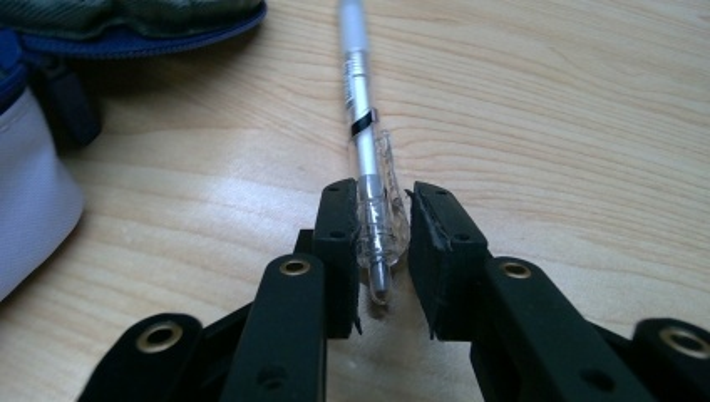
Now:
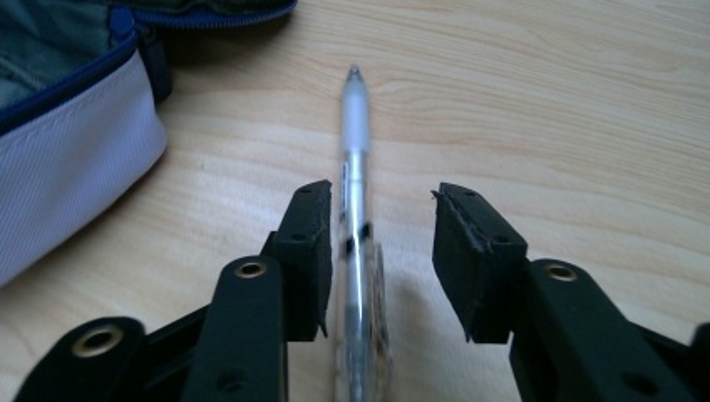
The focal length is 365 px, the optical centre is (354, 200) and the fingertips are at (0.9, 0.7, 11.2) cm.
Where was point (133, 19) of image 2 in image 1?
[19, 48]
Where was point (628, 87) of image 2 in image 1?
[674, 124]
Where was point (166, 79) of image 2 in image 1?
[91, 116]
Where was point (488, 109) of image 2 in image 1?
[504, 156]
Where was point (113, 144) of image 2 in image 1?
out of view
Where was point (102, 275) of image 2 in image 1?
out of view
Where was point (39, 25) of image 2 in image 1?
out of view
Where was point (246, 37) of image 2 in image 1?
[201, 57]
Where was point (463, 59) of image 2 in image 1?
[472, 86]
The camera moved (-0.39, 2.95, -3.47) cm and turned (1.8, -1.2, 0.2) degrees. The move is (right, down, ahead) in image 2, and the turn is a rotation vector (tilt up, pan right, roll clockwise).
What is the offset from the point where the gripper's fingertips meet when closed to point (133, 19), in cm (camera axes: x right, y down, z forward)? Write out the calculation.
In image 1: (19, 48)
Lens distortion: small
Corrected for the turn = (19, 48) rotated by (-1.8, 1.2, -0.2) degrees = (36, 65)
Shift in x = 36 - 133 = -97 px
Pixels from centre = 36 - 354 = -318 px
Depth = (focal length * move right - pixels from centre * move ahead) / shift = (365 * (-0.39) - (-318) * (-3.47)) / (-97) = (-142.35 - 1103.46) / (-97) = -1245.81 / (-97) = 12.8 cm
Right of the camera = (x - centre x) * depth / focal length = (133 - 354) * 12.8 / 365 = -7.8 cm
Down from the camera = (y - centre y) * depth / focal length = (19 - 200) * 12.8 / 365 = -6.3 cm
Offset = (right, down, depth) - fingertips = (-7.8, -6.3, 12.8) - (0.9, 0.7, 11.2) = (-8.7, -7.0, 1.6) cm
Between the fingers? no
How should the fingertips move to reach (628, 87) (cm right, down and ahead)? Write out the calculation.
In image 1: (674, 124)
Lens distortion: small
Corrected for the turn = (674, 124) rotated by (-1.8, 1.2, -0.2) degrees = (685, 133)
Shift in x = 685 - 628 = 57 px
Pixels from centre = 685 - 354 = 331 px
Depth = (focal length * move right - pixels from centre * move ahead) / shift = (365 * (-0.39) - 331 * (-3.47)) / 57 = (-142.35 - (-1148.57)) / 57 = 1006.22 / 57 = 17.7 cm
Right of the camera ~ 13.5 cm
Down from the camera ~ -5.5 cm
Offset = (right, down, depth) - fingertips = (13.5, -5.5, 17.7) - (0.9, 0.7, 11.2) = (12.6, -6.2, 6.5) cm
Between the fingers? no
